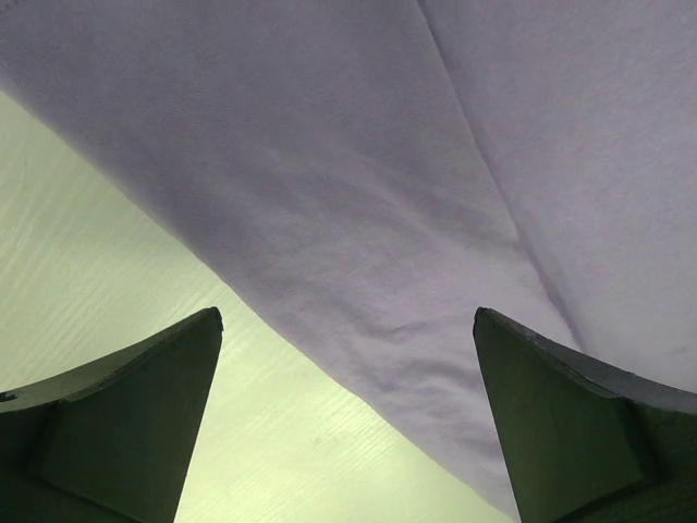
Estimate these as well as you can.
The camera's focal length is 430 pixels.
Q: Give an estimate of the distance between pixel 141,78 and pixel 66,84. Measure in centimeters.
A: 2.3 centimeters
Q: How far off is pixel 604,412 from whoever took this picture in centimeters?
A: 7.2 centimeters
Q: which is deeper pixel 357,413 or pixel 451,495
A: pixel 451,495
Q: What's the straight distance from pixel 451,495 over to pixel 592,151 in centimeters?
A: 26.0 centimeters
